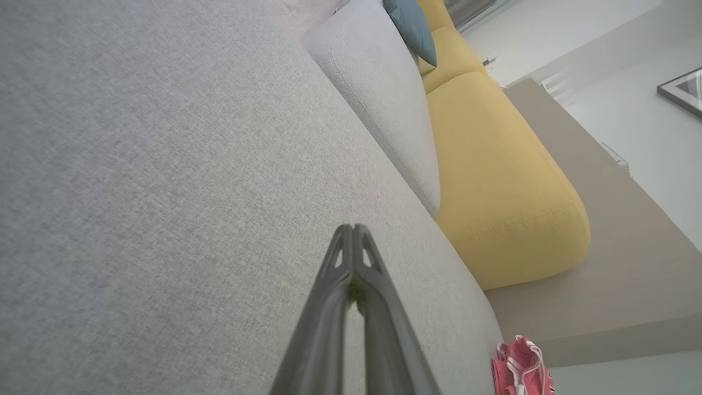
Query: What's the camera depth reading for the surface at 542,73? No need to be exact. Reply in plain English.
Result: About 1.60 meters from the camera.
Query: How much distance separates the camera from the surface at 235,60? No need to be exact. Reply in plain English.
Result: That's 0.23 meters.
Query: how far away is the surface at 598,64 from the camera in this shot
No need to be exact. Reply in plain English.
Result: 1.52 meters or so.
Query: Which has more distance from the camera: the surface at 274,175 or the surface at 468,371? Reply in plain English.
Result: I'd go with the surface at 468,371.
